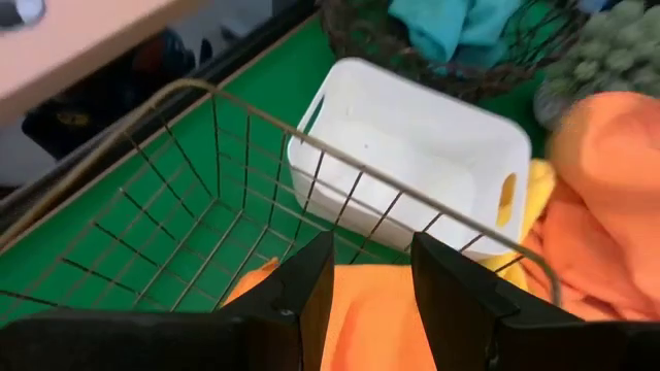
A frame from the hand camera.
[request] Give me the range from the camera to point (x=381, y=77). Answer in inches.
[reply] 12.5
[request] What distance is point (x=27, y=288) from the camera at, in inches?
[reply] 10.6
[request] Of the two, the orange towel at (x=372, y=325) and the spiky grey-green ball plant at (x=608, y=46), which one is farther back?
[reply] spiky grey-green ball plant
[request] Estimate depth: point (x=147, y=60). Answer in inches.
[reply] 15.3
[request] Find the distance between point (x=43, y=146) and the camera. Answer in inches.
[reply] 13.0
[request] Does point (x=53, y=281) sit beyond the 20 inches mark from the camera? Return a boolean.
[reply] False
